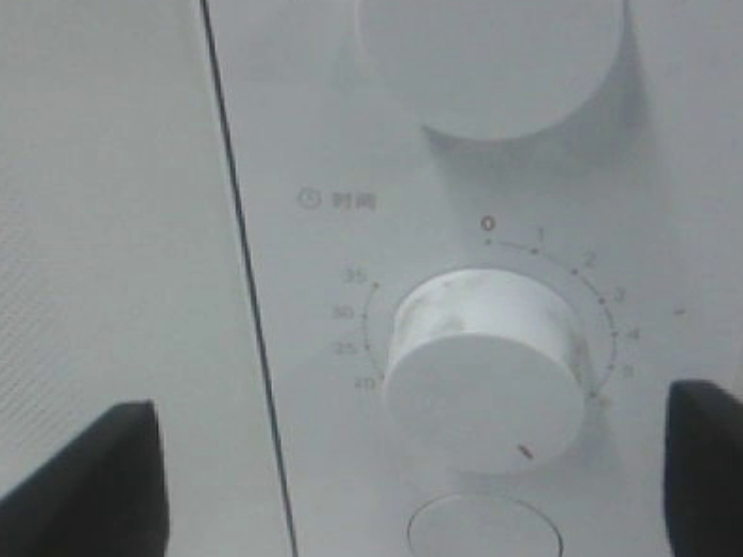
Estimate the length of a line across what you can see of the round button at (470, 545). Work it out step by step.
Real span ≈ 3.6 cm
Edges: (410, 545), (561, 545)
Span in pixels = 561 - 410 = 151 px
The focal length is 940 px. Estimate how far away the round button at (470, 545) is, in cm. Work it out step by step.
Depth = focal length · real span / span in pixels = 940 · 3.6 / 151 = 22.4 cm
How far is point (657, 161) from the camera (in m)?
0.156
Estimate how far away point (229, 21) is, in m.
0.153
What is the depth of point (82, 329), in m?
0.201
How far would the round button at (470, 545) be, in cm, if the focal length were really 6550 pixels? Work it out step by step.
Depth = focal length · real span / span in pixels = 6550 · 3.6 / 151 = 156.2 cm
